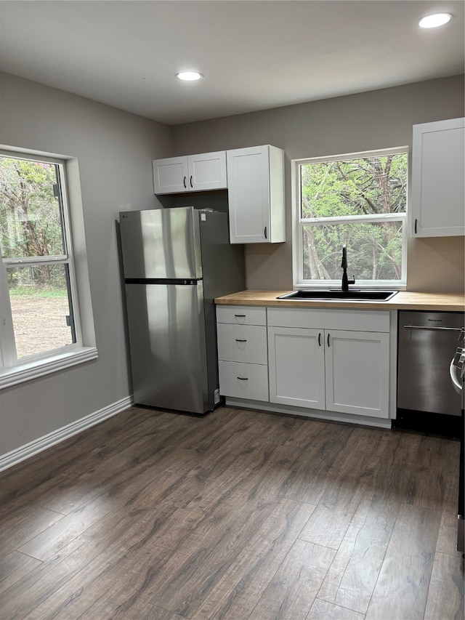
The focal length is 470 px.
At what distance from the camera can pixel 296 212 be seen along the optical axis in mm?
3967

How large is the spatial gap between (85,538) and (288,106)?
339 cm

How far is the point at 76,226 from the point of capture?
3428 millimetres

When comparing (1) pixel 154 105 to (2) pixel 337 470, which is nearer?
(2) pixel 337 470

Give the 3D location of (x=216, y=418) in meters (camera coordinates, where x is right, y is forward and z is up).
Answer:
(-0.12, 3.56, -0.83)

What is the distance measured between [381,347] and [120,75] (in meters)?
2.42

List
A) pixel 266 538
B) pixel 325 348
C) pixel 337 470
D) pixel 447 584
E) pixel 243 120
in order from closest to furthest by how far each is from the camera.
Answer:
pixel 447 584 < pixel 266 538 < pixel 337 470 < pixel 325 348 < pixel 243 120

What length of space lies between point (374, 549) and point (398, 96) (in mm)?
3020

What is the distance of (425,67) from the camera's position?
3.01m

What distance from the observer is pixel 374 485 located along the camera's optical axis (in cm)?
251

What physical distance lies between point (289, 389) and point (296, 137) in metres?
2.04

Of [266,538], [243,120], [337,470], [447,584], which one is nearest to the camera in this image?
[447,584]

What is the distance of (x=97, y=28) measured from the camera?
2.26 m

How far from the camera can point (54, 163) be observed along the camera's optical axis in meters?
3.29

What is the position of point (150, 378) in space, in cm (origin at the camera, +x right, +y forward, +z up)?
(-66, 378, -55)

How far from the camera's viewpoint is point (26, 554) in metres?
2.08

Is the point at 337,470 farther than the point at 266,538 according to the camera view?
Yes

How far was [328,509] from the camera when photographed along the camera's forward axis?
91.0 inches

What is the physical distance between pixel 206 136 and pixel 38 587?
3565mm

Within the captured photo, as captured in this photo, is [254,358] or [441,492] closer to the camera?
[441,492]

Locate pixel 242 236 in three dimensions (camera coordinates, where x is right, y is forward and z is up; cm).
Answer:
(8, 380, 60)

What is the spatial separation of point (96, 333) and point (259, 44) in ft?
7.41

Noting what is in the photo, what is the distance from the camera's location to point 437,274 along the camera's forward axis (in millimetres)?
3453
